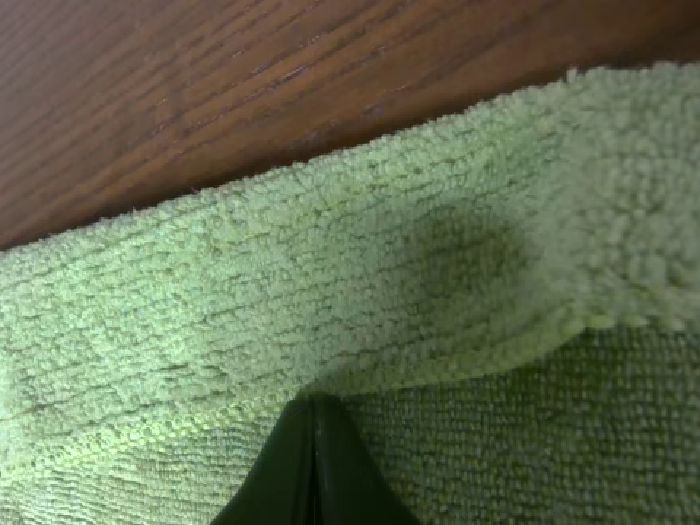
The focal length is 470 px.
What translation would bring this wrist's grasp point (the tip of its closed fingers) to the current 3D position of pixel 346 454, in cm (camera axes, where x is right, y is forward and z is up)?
(0.8, -2.5, 0.6)

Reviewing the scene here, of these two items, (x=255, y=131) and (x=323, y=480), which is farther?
(x=255, y=131)

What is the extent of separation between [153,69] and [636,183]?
0.407ft

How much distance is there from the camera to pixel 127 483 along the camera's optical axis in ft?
0.35

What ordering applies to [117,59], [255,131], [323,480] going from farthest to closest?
[117,59] → [255,131] → [323,480]

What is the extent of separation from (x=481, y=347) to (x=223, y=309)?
0.170 feet

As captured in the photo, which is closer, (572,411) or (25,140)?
(572,411)

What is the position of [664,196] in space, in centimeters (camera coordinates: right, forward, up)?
(4.4, 7.1, 0.9)

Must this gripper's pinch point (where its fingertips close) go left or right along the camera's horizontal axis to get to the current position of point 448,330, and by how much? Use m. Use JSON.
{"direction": "right", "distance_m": 0.025}

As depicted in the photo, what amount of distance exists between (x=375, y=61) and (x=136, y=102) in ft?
0.24

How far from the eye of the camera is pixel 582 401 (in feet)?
0.25

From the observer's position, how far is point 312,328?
91 millimetres

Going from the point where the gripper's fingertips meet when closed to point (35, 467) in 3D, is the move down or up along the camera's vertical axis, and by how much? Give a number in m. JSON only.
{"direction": "down", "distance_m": 0.019}

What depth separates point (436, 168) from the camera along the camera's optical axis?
3.38 inches

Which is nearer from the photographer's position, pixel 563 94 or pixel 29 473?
pixel 563 94

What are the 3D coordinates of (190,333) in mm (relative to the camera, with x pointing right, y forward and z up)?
(-35, 101, -16)

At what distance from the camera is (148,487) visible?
10.4 cm

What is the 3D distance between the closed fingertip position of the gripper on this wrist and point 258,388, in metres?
0.01

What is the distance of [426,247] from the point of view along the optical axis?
86mm

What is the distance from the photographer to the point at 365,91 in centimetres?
10.5

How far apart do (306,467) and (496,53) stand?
8.3 cm

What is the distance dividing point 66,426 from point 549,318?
0.11m

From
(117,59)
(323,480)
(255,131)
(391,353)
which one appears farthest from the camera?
(117,59)

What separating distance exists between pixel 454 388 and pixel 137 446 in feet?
0.24

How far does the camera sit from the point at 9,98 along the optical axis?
16.1cm

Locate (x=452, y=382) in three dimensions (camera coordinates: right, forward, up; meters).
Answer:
(0.017, 0.082, -0.020)

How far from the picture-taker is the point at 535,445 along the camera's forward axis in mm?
78
